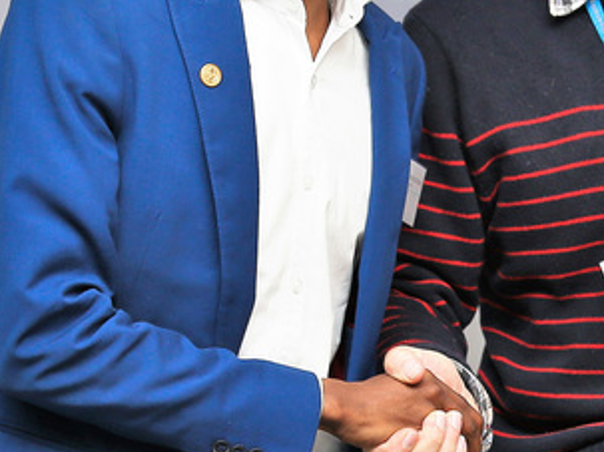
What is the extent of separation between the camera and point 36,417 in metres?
1.39

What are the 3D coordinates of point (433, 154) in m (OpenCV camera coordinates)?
(0.17, -0.09, 1.82)

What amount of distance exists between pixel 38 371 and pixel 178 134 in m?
0.27

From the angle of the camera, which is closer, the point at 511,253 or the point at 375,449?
the point at 375,449

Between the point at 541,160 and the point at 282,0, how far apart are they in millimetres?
416

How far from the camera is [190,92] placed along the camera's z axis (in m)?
1.43

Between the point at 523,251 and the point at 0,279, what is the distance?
70 cm

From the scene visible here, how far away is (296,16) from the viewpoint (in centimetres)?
155

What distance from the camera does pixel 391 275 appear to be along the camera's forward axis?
1645 mm

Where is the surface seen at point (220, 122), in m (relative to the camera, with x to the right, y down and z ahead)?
(-0.08, -0.10, 1.43)

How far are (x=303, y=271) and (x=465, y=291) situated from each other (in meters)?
0.39

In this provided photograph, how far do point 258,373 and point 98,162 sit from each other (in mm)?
249

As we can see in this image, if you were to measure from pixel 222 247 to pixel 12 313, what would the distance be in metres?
0.22

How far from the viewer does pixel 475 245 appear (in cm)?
180

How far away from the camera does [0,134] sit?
1.38 metres

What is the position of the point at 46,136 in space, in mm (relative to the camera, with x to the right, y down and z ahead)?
(-235, -84, 1345)

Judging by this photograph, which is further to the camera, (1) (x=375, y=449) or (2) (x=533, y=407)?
(2) (x=533, y=407)

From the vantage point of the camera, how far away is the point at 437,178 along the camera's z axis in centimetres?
181

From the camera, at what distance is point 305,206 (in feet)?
4.93

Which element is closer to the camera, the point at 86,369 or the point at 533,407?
the point at 86,369

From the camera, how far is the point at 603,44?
1793 millimetres
